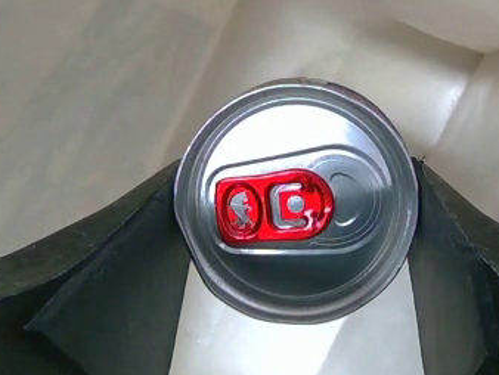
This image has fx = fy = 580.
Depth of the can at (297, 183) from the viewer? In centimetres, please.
12.2 centimetres

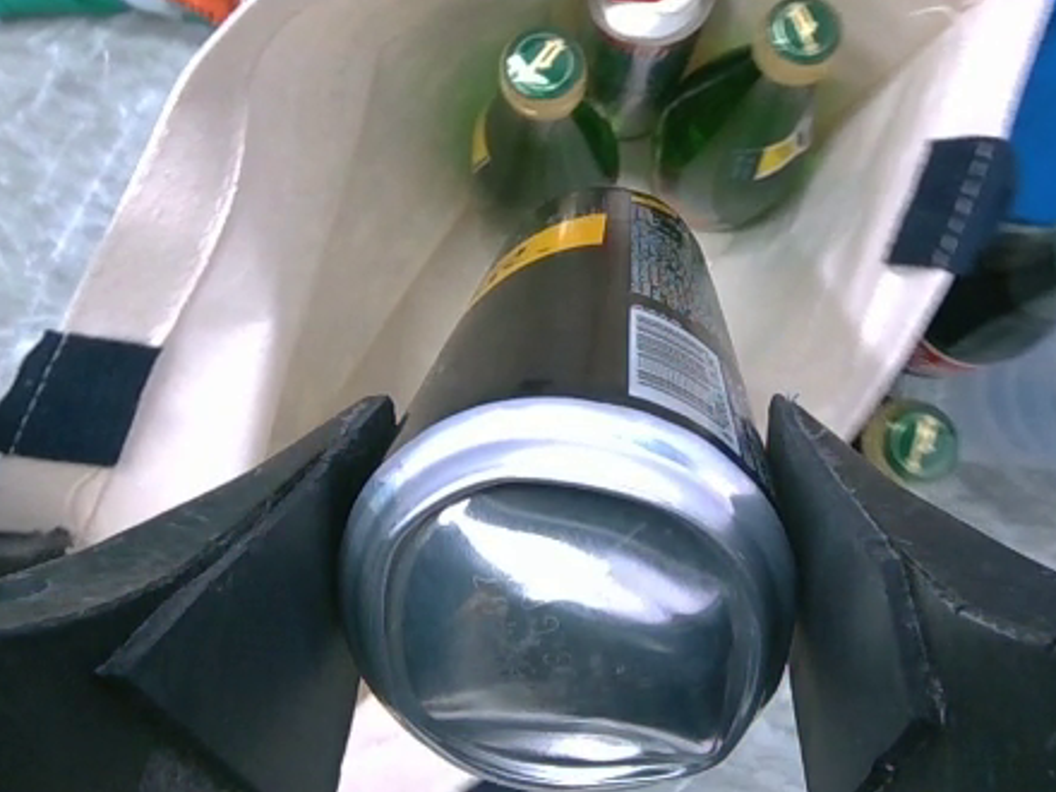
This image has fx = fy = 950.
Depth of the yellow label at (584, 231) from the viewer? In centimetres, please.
17.6 centimetres

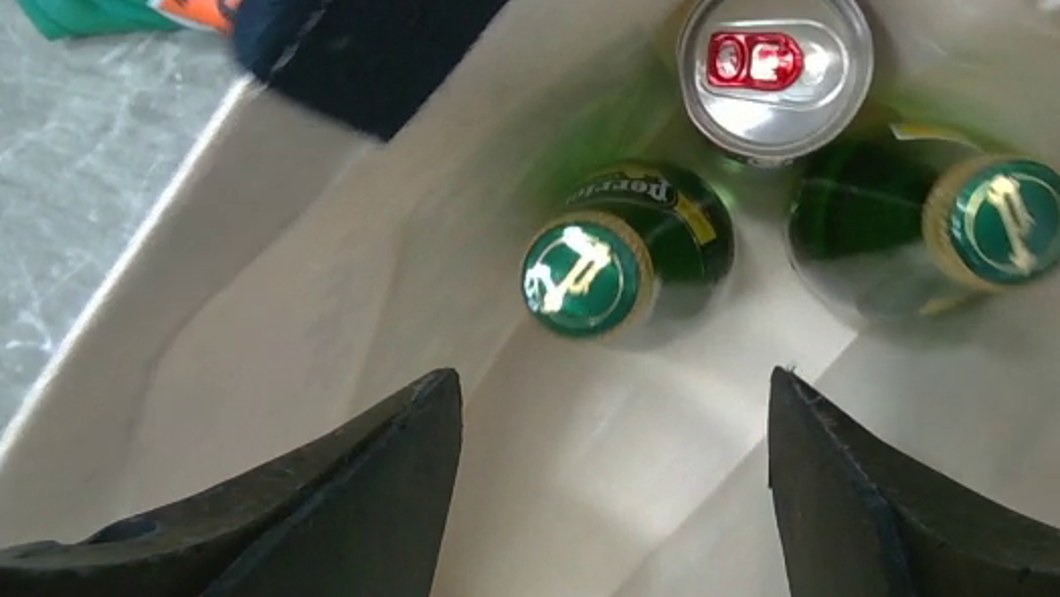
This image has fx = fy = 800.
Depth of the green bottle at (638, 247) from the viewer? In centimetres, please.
17.0 centimetres

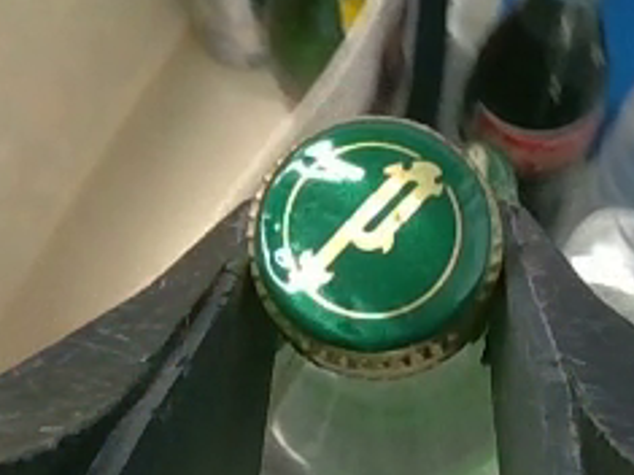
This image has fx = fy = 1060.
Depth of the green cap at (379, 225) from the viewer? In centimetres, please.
12.1 centimetres

